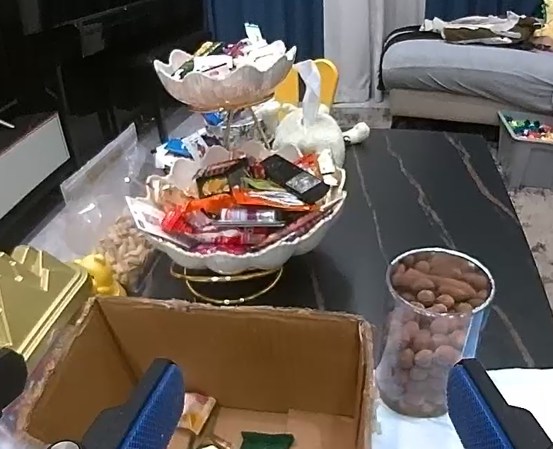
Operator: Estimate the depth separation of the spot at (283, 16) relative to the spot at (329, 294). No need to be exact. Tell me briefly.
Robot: 177 cm behind.
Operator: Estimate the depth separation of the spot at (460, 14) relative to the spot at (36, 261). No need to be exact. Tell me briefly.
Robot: 173 cm behind.
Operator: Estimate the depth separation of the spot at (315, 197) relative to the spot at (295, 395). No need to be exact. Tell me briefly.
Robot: 15 cm behind.
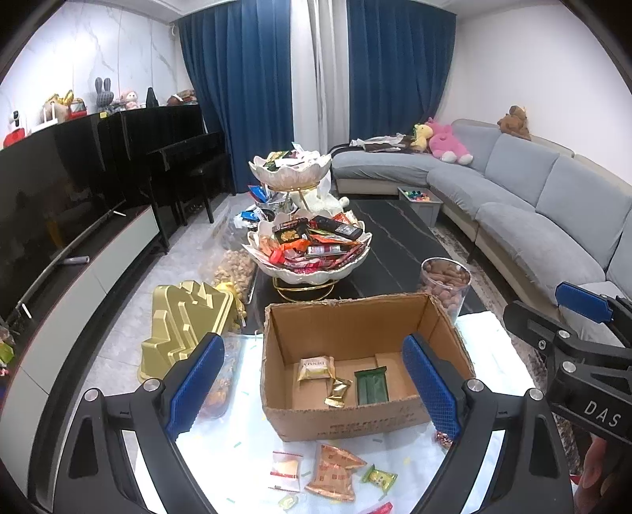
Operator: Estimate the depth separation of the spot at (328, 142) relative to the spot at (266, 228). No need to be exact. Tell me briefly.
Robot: 171 cm behind.
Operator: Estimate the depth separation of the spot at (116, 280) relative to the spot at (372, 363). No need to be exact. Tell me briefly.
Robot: 62 cm behind.
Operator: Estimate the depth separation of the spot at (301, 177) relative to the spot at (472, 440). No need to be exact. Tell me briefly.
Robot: 45 cm behind.
